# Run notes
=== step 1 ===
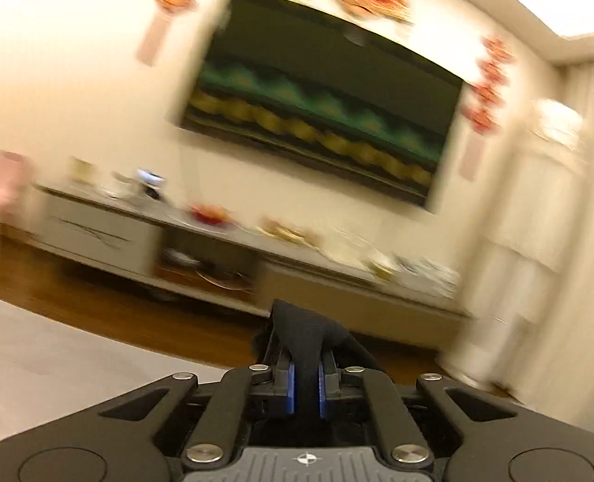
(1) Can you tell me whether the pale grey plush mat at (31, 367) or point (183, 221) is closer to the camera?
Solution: Should be the pale grey plush mat at (31, 367).
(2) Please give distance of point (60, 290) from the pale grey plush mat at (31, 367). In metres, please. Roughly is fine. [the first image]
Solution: That's roughly 1.2 meters.
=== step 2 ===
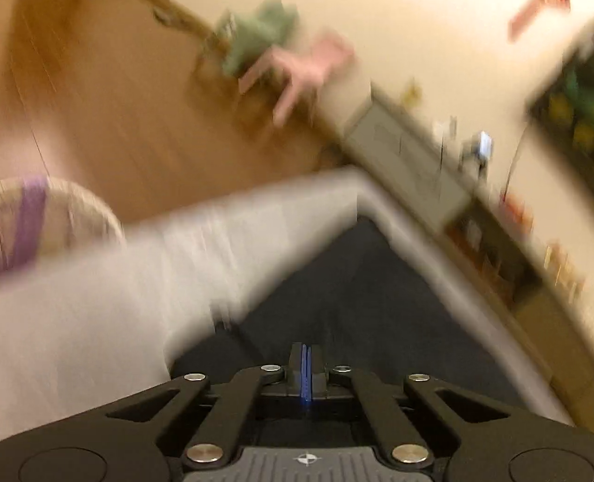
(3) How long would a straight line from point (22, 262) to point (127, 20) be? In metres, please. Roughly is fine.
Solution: ~2.1 meters
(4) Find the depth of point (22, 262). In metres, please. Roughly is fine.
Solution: 0.4 meters from the camera.
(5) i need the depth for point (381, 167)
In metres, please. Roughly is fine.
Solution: 1.5 meters or so.
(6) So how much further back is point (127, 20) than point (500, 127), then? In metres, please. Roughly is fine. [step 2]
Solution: Approximately 0.3 meters.
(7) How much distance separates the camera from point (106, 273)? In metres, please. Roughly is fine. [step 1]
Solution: Roughly 1.5 meters.
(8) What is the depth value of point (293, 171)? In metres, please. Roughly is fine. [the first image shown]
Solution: 1.7 meters from the camera.
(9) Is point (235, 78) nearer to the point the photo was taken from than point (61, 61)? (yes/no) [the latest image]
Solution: no
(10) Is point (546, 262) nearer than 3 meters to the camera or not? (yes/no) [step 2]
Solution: yes
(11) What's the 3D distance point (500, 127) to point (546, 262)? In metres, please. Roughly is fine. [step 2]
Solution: Just about 0.7 meters.
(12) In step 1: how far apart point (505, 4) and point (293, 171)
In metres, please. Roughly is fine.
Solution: They're about 1.7 meters apart.
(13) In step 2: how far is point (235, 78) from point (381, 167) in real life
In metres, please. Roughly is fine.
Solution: It's about 1.0 meters.
